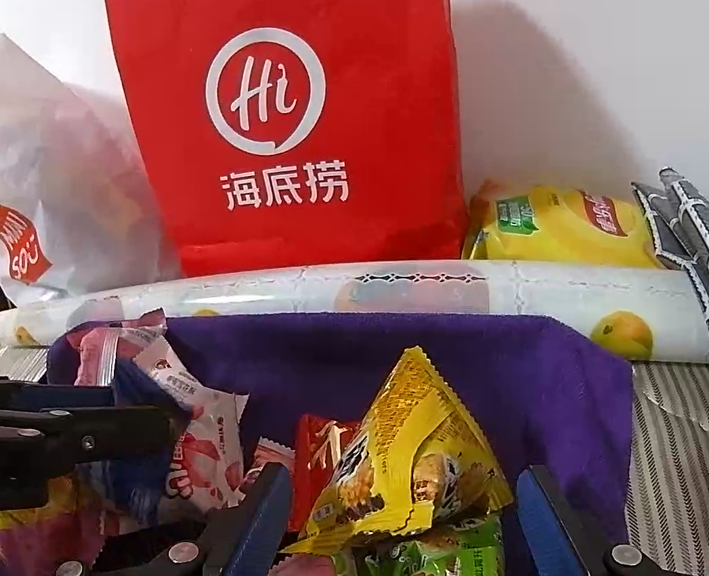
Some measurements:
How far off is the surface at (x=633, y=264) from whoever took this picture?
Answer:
23.4 cm.
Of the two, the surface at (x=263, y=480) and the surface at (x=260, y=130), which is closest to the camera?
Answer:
The surface at (x=263, y=480).
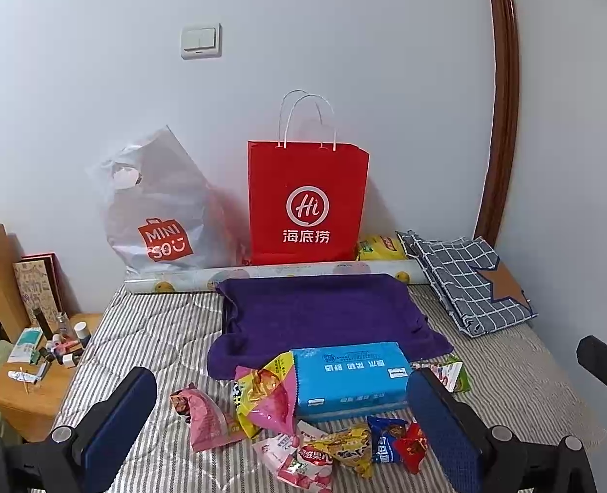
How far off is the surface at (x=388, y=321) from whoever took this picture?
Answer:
51.1 cm.
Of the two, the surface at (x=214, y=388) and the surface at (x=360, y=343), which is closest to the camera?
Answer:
The surface at (x=214, y=388).
